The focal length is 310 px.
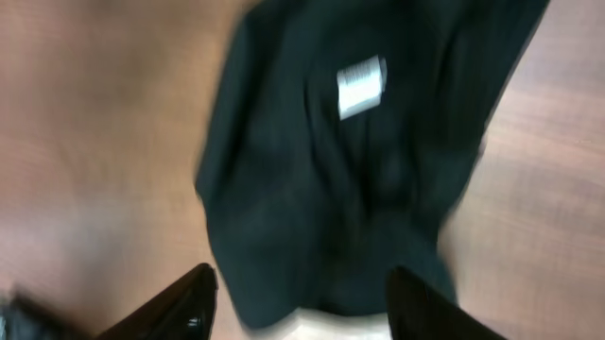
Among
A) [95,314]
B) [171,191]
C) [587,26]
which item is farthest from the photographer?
[95,314]

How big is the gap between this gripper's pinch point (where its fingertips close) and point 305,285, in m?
0.182

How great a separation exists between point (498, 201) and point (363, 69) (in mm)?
141

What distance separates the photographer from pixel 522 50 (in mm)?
212

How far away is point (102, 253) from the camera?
1.164 ft

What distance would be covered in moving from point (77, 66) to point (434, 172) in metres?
0.390

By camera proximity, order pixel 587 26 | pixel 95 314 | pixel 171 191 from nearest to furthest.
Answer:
pixel 587 26 < pixel 171 191 < pixel 95 314

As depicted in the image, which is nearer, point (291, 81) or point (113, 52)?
point (291, 81)

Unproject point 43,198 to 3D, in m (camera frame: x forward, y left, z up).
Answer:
(0.379, 0.321, -0.038)

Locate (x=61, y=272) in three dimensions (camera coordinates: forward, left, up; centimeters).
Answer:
(37.9, 29.7, -13.0)

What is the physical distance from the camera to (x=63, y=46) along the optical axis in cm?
34.9

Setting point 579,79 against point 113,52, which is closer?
point 579,79

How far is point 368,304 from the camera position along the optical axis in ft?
0.813

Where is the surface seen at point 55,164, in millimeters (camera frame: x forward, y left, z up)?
(368, 297, 5)

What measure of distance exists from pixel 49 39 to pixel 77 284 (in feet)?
0.968

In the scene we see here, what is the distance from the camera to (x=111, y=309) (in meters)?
0.357

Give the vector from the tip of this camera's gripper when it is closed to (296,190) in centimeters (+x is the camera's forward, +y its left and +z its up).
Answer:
(16.1, 0.3, 1.7)

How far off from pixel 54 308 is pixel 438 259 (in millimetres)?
460

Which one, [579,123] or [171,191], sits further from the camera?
[171,191]

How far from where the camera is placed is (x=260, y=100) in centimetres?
26.5

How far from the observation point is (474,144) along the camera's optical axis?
21.9 cm

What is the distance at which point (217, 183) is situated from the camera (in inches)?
11.36

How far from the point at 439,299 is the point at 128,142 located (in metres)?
0.345

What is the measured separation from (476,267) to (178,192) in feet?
0.910

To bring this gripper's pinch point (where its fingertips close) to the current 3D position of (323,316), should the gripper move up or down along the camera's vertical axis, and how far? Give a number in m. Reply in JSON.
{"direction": "down", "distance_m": 0.095}

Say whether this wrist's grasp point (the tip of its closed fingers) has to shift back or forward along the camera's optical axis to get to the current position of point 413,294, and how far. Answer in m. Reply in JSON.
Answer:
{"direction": "back", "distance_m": 0.022}

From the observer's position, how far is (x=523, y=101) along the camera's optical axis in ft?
0.706
